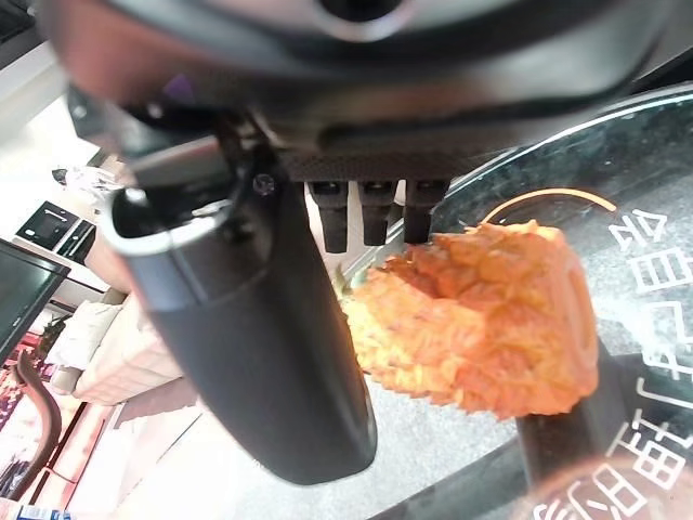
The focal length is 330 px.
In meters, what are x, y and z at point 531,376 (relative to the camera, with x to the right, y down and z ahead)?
(0.078, 0.044, 0.136)

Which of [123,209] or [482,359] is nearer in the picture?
[123,209]

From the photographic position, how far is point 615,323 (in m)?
0.157

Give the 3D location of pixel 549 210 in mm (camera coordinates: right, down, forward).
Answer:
(137, -41, 216)

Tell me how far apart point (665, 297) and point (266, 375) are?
7.13 inches

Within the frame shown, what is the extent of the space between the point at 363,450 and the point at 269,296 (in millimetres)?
57

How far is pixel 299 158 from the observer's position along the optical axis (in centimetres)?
6.2

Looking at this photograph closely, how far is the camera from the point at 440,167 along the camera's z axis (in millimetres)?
64

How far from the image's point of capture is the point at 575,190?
20.8cm

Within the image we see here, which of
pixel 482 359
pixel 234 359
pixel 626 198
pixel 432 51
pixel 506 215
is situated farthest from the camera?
pixel 506 215

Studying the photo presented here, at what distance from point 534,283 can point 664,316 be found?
0.210 feet

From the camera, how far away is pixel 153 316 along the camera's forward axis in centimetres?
6.1

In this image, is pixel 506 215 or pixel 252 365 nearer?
pixel 252 365

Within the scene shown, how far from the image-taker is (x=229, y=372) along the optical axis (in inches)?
2.66

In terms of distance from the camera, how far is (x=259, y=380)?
7.0cm

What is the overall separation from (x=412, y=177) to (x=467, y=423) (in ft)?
0.717

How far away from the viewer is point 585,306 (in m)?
0.145

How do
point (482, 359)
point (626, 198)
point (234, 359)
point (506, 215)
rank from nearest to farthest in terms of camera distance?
point (234, 359)
point (482, 359)
point (626, 198)
point (506, 215)

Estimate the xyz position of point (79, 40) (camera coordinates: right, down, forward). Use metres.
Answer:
(-0.035, -0.030, 0.042)

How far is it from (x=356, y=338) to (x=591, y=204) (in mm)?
164

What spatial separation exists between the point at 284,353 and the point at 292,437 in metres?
0.025

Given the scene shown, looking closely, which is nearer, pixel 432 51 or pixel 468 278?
pixel 432 51

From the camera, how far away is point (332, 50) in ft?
0.139
